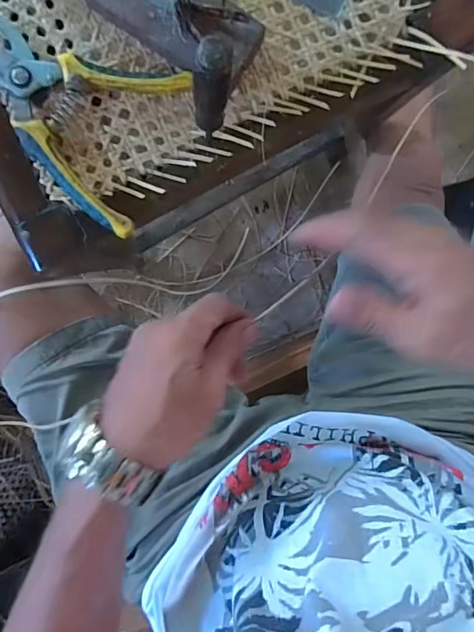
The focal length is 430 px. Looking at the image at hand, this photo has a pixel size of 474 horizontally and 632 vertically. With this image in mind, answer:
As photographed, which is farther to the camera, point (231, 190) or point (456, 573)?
point (231, 190)

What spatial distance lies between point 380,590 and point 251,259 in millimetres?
618

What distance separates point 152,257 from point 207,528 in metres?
0.54

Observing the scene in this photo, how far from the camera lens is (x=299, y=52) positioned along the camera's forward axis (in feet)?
1.13

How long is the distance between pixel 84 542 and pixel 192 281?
578 mm

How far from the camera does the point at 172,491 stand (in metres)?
0.41

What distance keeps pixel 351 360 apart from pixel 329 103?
0.817 ft

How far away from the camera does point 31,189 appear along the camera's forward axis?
1.166 ft

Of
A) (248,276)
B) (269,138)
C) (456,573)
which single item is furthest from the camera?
(248,276)

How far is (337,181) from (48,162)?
0.55m

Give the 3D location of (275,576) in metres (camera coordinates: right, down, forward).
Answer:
(0.024, 0.159, 0.268)

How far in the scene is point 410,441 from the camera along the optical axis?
36.0 centimetres

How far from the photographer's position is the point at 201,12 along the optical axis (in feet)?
1.03

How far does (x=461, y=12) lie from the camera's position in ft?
0.96

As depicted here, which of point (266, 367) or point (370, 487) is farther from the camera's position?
point (266, 367)

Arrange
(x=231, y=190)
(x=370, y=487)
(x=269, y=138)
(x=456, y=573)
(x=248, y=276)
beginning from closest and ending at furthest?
(x=456, y=573)
(x=370, y=487)
(x=269, y=138)
(x=231, y=190)
(x=248, y=276)

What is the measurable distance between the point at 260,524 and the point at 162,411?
115 mm

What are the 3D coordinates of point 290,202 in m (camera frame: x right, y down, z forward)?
(0.099, -0.212, 0.784)

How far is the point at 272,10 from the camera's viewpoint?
0.34 meters

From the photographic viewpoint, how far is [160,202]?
0.36m

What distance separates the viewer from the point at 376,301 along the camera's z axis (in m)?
0.26

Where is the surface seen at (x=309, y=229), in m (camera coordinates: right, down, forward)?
(0.049, -0.059, 0.285)

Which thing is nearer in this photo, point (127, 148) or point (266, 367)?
point (127, 148)
